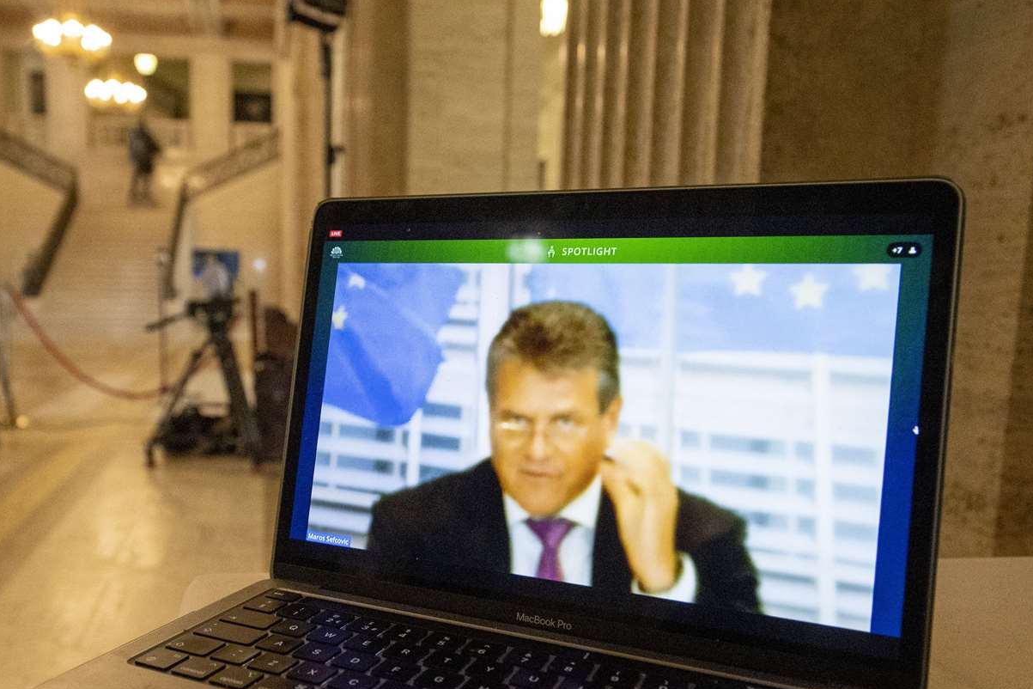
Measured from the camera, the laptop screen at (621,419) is 45.5 cm away.
